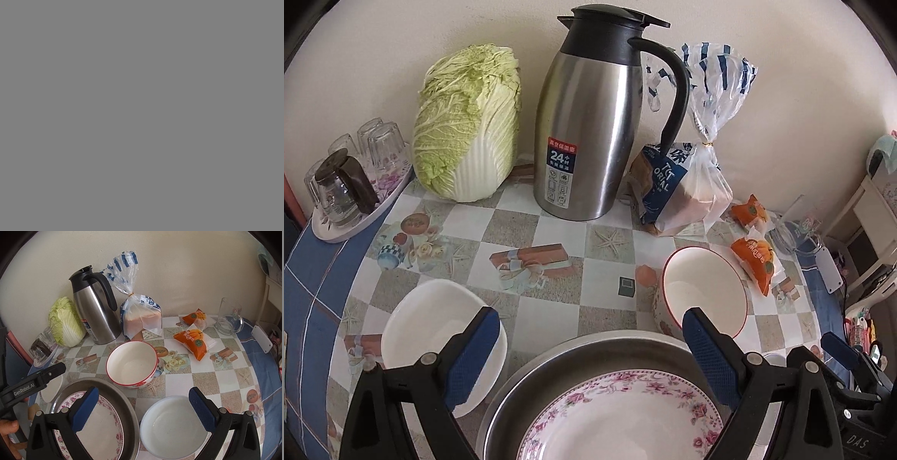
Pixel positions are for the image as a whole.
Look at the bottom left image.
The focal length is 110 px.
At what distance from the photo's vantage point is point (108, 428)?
170 mm

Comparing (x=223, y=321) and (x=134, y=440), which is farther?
(x=223, y=321)

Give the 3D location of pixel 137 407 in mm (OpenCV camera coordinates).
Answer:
(-13, 116, 220)

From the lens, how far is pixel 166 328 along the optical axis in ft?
1.21

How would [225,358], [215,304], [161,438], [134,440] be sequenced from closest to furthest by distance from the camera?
[134,440], [161,438], [225,358], [215,304]

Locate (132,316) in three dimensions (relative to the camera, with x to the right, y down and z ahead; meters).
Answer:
(-0.026, -0.101, 0.270)

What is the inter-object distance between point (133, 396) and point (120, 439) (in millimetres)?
109

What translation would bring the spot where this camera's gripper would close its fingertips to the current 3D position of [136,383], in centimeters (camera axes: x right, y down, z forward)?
(-1.3, 1.5, 6.3)

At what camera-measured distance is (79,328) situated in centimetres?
36.9

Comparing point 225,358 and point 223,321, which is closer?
point 225,358

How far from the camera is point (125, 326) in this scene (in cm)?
29.1

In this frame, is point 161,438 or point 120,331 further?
point 120,331

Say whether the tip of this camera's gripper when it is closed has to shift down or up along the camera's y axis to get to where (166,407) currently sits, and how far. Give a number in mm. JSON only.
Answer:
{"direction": "down", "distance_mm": 56}

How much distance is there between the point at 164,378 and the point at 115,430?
161 mm

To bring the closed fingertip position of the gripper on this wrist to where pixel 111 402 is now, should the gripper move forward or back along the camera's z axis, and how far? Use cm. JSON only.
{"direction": "forward", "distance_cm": 5.6}

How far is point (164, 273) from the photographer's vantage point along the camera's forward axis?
11.63 inches

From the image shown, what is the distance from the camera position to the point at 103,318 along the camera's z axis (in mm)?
315

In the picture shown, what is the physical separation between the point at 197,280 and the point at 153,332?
0.885ft

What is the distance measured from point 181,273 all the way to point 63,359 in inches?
22.62

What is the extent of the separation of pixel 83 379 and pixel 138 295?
0.26 m

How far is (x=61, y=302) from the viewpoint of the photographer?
0.889ft

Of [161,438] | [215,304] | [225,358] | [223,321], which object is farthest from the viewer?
[215,304]

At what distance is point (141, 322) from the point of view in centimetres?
27.6

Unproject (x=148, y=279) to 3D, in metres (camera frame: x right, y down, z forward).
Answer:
(0.020, -0.270, 0.320)

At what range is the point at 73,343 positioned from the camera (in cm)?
37.5

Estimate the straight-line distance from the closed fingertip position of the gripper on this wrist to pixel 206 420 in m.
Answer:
0.08

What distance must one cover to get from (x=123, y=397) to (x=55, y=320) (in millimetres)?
354
